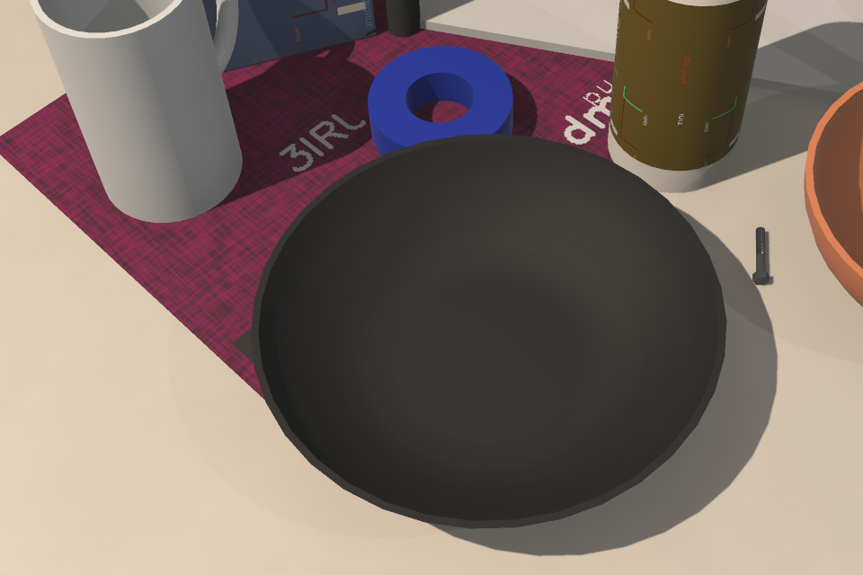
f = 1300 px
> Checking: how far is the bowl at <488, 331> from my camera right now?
54.4 centimeters.
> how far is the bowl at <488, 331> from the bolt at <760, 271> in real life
11.9 centimeters.
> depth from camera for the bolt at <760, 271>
55.3 centimeters.
